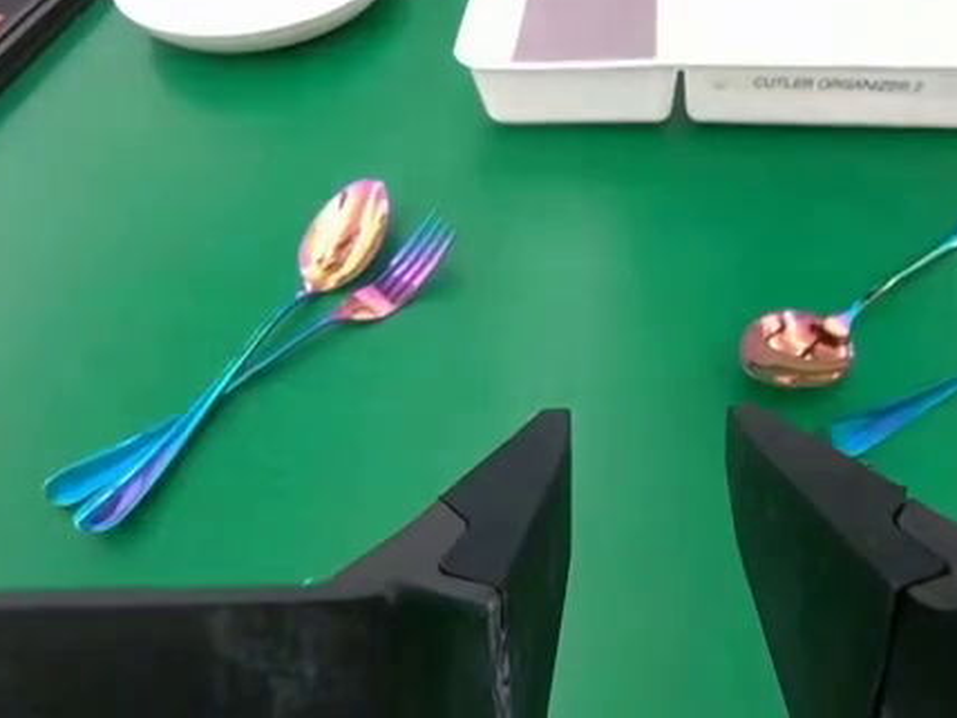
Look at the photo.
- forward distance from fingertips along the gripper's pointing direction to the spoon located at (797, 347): 7 in.
